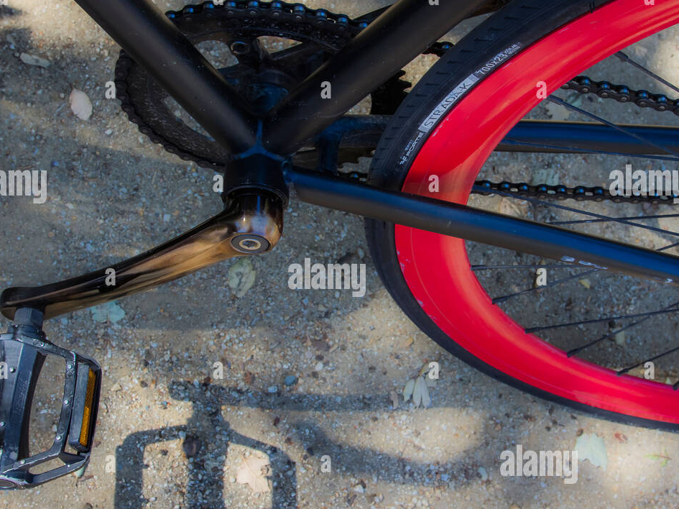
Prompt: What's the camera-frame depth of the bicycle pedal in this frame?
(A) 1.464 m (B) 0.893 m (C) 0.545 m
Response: (C)

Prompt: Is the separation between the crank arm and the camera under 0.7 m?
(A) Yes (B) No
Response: (A)

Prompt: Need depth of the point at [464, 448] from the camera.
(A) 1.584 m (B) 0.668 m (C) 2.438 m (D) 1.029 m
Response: (B)

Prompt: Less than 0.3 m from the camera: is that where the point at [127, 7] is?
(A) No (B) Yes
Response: (A)

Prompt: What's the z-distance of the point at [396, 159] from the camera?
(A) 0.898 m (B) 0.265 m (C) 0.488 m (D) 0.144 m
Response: (C)

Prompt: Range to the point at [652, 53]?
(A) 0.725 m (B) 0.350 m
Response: (A)

